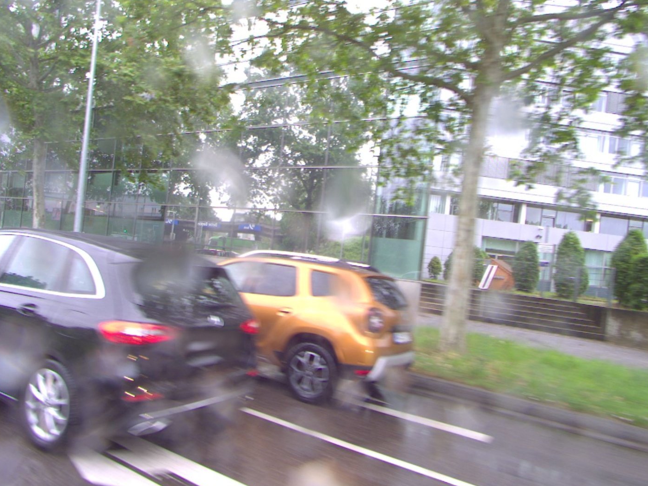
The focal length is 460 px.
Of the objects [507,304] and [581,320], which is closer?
[581,320]

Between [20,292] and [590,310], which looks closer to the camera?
[20,292]

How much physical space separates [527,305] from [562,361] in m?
8.43

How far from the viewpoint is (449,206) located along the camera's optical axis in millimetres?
43729

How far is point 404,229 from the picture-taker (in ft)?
67.1

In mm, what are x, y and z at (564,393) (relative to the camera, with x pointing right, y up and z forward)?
(3377, -2048, 6458)

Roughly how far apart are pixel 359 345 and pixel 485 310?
44.6 ft

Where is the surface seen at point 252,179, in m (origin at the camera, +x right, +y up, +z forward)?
(-4.82, 4.13, 30.82)

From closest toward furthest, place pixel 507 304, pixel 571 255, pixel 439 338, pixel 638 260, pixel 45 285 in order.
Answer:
pixel 45 285 < pixel 439 338 < pixel 638 260 < pixel 507 304 < pixel 571 255

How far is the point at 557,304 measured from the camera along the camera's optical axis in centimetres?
1699

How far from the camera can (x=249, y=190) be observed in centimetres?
3454

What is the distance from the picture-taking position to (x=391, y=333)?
5.20m

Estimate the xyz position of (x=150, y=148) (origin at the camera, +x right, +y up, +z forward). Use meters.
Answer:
(-6.29, 3.29, 16.51)

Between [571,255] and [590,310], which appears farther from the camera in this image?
[571,255]

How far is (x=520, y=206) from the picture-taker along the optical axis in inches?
1772

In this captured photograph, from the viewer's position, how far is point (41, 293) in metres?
3.44

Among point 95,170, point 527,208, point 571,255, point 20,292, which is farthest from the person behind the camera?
point 527,208

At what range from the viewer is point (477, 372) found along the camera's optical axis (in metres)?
6.96

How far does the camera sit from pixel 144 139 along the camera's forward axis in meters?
14.7

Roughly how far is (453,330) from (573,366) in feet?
9.62

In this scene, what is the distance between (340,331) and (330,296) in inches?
51.6

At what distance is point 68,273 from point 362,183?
2655cm

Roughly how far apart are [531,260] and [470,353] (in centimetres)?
1542
